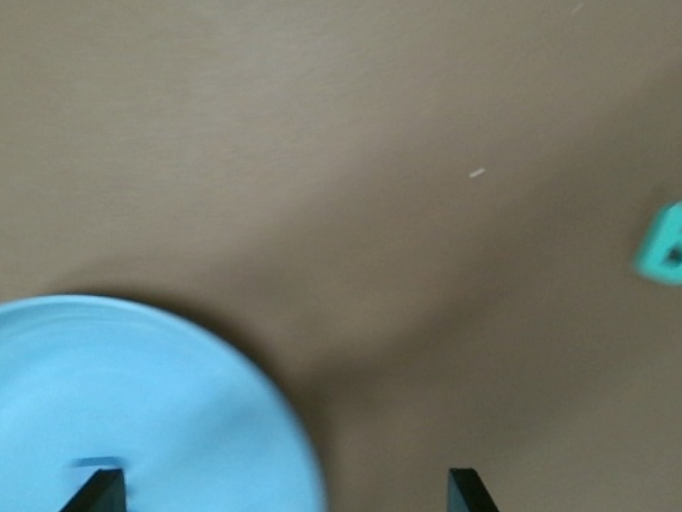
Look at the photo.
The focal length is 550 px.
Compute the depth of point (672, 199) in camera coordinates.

Approximately 237 mm.

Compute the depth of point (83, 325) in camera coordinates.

Approximately 227 mm.

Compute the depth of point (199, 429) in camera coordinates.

Approximately 239 mm.

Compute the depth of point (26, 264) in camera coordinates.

Approximately 234 mm.

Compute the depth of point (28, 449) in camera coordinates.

Approximately 241 mm.

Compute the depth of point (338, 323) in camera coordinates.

Approximately 241 mm.

